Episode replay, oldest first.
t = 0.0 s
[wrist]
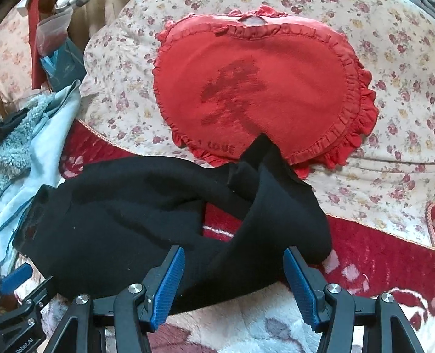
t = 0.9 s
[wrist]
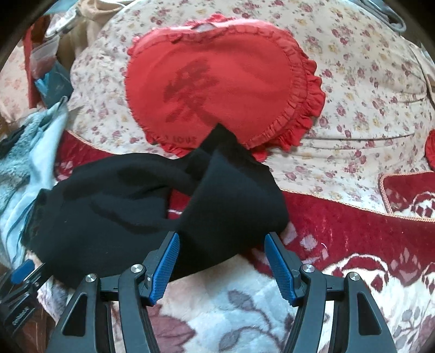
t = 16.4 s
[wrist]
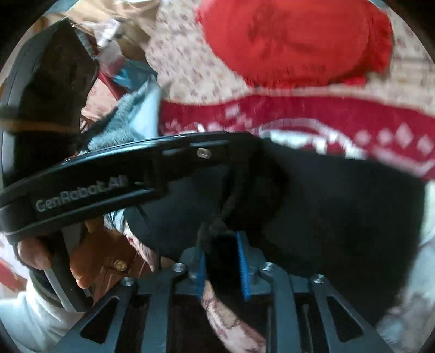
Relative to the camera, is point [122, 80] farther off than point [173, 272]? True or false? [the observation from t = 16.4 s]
true

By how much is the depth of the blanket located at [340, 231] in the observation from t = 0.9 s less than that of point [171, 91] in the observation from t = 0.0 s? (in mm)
137 mm

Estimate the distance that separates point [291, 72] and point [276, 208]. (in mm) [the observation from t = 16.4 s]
roughly 274 mm

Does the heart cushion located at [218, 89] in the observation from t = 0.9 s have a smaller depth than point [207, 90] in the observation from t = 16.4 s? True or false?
true

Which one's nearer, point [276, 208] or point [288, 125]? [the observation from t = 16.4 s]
point [276, 208]

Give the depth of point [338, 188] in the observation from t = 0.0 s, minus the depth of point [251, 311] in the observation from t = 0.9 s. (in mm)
187 mm

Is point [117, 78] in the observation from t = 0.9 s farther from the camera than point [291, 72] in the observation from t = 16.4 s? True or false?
true

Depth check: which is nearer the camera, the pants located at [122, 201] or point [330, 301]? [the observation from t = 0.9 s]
point [330, 301]

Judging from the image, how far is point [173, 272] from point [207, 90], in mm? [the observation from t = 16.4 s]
roughly 560 mm

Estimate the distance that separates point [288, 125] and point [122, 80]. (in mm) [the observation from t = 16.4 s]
roughly 979 mm

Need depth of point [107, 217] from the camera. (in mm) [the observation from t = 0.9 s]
roughly 190 mm

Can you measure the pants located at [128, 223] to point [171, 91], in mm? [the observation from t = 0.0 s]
roughly 237 mm

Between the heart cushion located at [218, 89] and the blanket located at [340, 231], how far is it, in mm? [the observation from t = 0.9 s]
roughly 287 mm

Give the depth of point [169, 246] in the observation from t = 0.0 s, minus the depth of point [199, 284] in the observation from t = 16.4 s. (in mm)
120 mm

